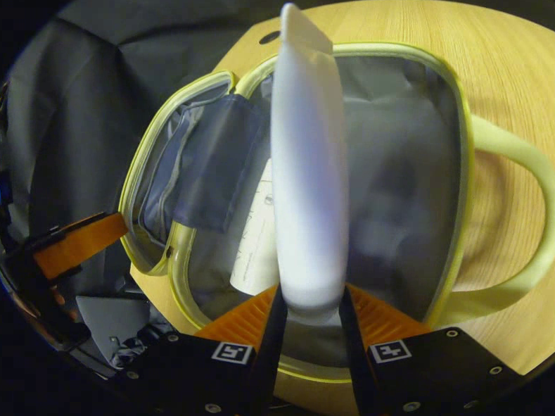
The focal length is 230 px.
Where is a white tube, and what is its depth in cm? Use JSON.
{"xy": [309, 176], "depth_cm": 8.7}
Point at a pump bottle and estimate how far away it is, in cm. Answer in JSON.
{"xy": [255, 238], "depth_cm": 17.8}
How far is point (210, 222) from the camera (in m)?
0.20
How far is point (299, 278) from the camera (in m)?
0.10
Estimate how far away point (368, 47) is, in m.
0.17
